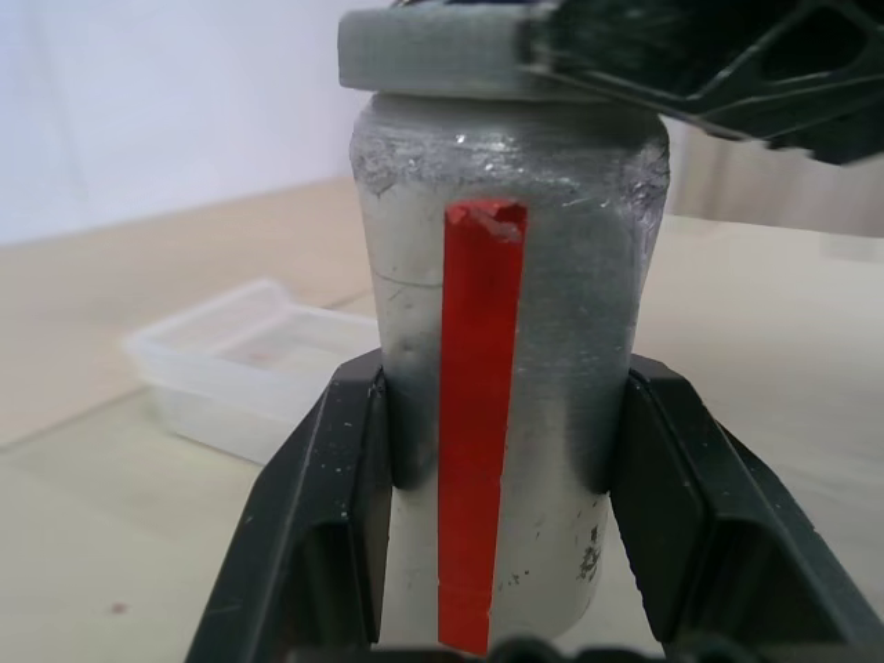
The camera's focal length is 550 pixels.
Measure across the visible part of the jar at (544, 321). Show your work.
True size ≈ 3.6 cm
Opposite edges: (380, 333), (637, 315)
Size in pixels = √((637 − 380)² + (333 − 315)²) = 258 px
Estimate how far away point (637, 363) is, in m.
0.085
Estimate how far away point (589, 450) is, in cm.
8.0
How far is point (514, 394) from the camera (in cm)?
7.1
